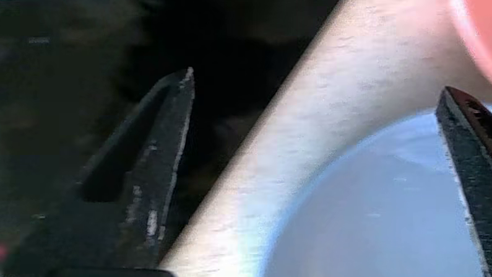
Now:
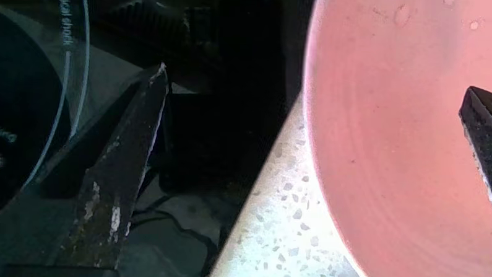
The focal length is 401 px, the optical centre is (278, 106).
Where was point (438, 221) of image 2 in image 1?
[479, 4]
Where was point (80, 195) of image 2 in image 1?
on the gripper
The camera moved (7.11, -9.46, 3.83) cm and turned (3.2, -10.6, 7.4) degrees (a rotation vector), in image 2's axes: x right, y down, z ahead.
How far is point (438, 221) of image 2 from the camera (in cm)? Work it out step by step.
Same point in image 1: (479, 4)
Lens distortion: small
Corrected for the turn = (479, 4) rotated by (-3.2, 10.6, -7.4) degrees = (562, -15)
Disparity in y = -15 - 221 = -236 px
Pixels from centre = -15 - 106 = -121 px
Depth = (focal length × move down - pixels from centre × move ahead) / disparity = (401 × (-9.46) - (-121) × 3.83) / (-236) = (-3793.46 - (-463.43)) / (-236) = -3330.03 / (-236) = 14.1 cm
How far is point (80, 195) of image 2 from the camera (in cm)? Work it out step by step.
Same point in image 1: it moves with the camera, so can't triangulate
Depth ≈ 6.8 cm
